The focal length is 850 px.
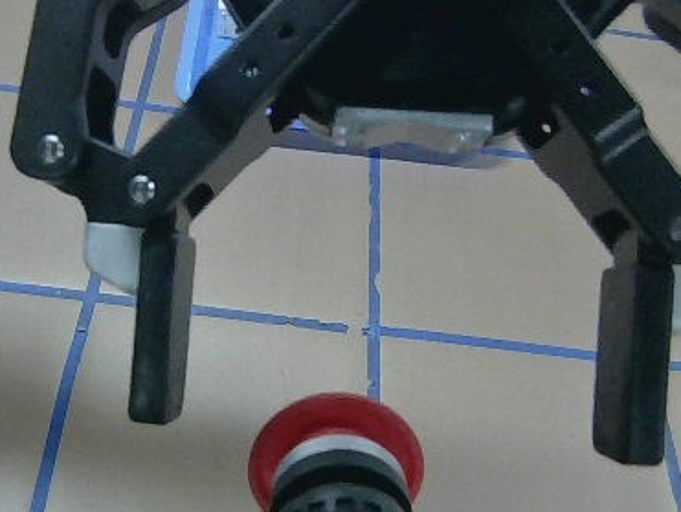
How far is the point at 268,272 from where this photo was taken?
2.440 ft

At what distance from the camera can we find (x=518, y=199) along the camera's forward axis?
0.850 metres

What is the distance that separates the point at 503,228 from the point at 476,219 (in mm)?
27

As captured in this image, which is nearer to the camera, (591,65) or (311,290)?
(591,65)

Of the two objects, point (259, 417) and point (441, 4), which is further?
point (259, 417)

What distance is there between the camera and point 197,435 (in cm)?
63.3

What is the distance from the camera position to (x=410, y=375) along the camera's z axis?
69.8 cm

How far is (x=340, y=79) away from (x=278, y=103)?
1.4cm

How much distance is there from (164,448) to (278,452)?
443mm

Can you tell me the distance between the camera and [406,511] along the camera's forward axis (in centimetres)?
18.2

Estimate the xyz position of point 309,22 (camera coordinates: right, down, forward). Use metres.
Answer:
(-0.006, -0.043, 0.160)

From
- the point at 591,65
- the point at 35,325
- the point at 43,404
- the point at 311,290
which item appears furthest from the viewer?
the point at 311,290

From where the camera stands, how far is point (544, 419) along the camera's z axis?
0.692 metres

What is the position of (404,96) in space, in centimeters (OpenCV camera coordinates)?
(1.2, -3.0, 16.5)

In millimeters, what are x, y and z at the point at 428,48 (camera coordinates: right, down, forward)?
(16, -39, 164)

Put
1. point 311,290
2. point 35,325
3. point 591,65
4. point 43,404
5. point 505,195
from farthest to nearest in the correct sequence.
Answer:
point 505,195
point 311,290
point 35,325
point 43,404
point 591,65

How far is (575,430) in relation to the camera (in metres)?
0.690

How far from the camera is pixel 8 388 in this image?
24.90 inches

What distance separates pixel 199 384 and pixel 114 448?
0.273 feet

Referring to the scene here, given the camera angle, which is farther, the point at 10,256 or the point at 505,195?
the point at 505,195

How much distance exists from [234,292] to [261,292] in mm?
24

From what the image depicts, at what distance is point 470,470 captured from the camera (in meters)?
0.651

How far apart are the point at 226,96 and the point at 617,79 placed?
0.233 ft
